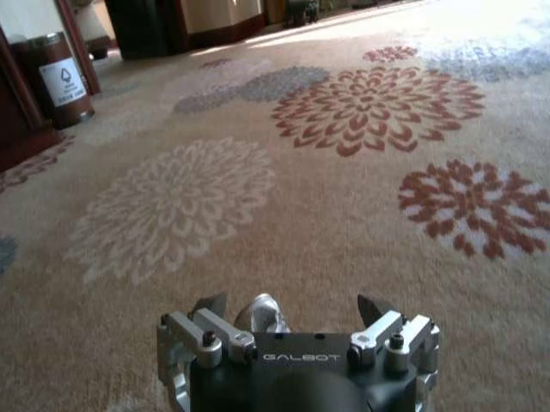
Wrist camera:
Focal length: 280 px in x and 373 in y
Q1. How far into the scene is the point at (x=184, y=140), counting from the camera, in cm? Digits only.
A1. 83.9

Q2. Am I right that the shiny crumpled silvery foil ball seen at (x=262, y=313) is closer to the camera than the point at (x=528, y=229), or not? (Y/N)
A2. Y

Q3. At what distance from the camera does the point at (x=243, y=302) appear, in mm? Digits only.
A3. 367

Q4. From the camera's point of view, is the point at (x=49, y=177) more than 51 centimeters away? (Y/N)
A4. Y

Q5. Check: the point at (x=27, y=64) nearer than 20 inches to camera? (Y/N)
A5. N

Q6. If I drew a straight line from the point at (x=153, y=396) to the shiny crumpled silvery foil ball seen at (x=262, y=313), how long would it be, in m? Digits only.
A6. 0.137

